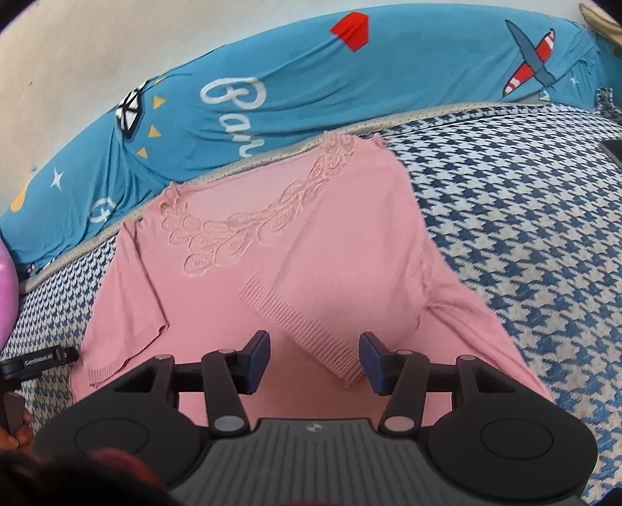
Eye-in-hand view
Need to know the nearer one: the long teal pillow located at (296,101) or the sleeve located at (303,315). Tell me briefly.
I'd say the sleeve.

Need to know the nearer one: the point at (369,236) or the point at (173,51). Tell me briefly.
I'd say the point at (369,236).

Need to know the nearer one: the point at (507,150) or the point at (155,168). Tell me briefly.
I'd say the point at (507,150).

